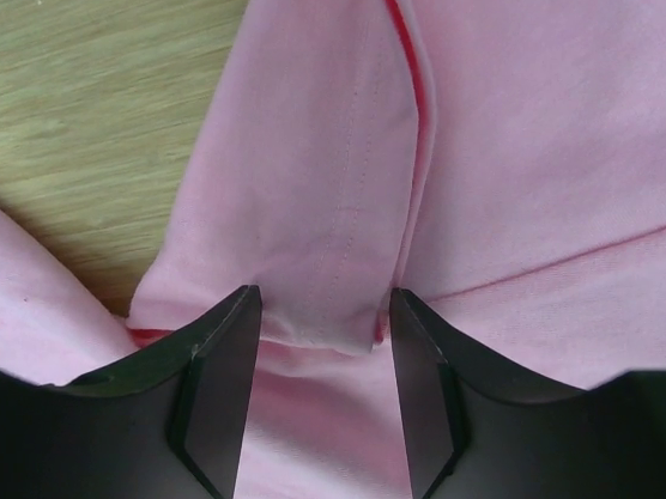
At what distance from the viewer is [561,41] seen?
11.2cm

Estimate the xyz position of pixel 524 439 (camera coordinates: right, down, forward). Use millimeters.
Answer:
(21, 21, 51)

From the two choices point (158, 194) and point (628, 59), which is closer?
point (628, 59)

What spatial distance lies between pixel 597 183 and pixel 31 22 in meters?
0.171

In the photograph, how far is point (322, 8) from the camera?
120 mm

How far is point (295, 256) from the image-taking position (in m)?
0.150

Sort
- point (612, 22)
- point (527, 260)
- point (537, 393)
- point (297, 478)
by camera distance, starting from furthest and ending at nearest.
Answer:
point (297, 478)
point (527, 260)
point (612, 22)
point (537, 393)

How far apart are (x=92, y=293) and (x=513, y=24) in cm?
17.0

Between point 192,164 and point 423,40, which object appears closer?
point 423,40

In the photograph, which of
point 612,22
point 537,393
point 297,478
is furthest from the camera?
point 297,478

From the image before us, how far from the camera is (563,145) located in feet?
0.401

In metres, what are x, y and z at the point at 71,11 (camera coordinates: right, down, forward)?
(-0.078, -0.071, 0.136)

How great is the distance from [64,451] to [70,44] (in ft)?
0.445

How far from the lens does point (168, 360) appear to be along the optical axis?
0.085 metres

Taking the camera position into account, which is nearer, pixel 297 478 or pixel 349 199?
pixel 349 199

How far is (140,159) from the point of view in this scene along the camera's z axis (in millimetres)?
152

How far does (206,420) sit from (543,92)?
11.0cm

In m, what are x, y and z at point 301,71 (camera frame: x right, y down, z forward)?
(-0.009, -0.049, 0.128)

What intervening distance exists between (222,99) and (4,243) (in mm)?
104

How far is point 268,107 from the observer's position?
0.133m

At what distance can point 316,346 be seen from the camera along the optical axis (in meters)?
0.159

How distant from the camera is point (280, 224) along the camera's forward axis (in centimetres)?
14.8

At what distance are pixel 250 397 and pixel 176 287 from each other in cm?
4.9
